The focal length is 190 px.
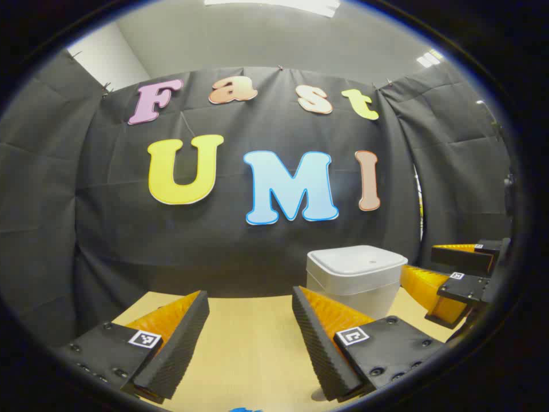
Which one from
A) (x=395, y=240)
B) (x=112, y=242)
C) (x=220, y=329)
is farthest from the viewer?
(x=395, y=240)

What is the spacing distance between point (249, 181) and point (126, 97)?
104.0 centimetres

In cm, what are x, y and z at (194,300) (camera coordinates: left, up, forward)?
(5.9, -8.3, 11.3)

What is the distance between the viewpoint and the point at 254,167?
0.754 meters

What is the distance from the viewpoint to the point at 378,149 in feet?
2.960

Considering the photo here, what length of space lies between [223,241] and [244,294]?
293 millimetres

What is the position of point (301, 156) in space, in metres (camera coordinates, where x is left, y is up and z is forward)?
(-0.126, 0.255, 0.804)

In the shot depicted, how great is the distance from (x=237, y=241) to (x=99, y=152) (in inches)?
37.65

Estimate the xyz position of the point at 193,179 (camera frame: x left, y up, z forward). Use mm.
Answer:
(340, 131, 710)

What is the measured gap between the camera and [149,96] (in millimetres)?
689

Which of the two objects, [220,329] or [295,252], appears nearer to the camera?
[220,329]

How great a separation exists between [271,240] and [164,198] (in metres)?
0.501

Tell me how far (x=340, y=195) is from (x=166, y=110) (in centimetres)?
99.7

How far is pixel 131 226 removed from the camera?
2.099 ft

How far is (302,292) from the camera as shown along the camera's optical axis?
13.4 cm

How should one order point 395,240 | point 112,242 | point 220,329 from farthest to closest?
point 395,240
point 112,242
point 220,329

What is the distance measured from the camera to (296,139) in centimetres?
80.8

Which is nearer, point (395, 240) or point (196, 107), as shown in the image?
point (196, 107)

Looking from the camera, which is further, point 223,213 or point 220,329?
point 223,213

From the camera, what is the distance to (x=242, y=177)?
0.749 metres

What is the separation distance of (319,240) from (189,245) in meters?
0.570

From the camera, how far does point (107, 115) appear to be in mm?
627

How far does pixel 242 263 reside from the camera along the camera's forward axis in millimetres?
723
